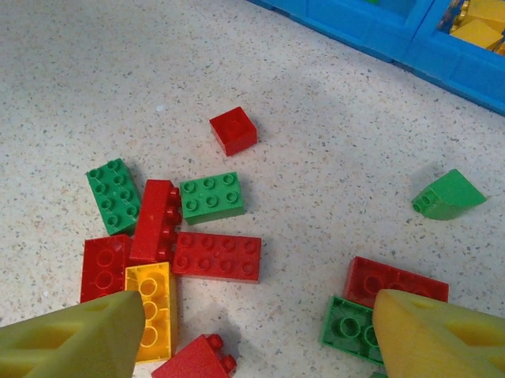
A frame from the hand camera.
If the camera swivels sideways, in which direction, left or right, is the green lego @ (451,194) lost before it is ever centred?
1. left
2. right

1.

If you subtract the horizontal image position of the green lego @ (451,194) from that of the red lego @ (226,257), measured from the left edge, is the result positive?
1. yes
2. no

2.

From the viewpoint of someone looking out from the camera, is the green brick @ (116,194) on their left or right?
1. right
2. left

2.

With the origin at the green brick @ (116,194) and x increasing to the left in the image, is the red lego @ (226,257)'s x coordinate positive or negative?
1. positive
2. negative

2.

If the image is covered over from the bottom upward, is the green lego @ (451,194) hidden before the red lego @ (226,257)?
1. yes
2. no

2.

